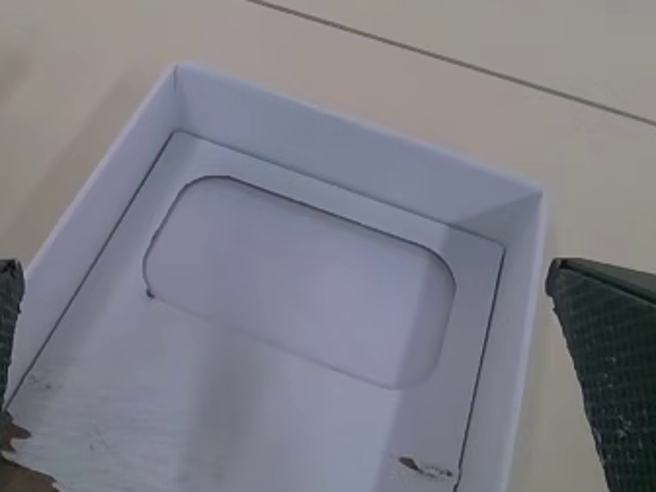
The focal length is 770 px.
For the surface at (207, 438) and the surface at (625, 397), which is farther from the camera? The surface at (207, 438).
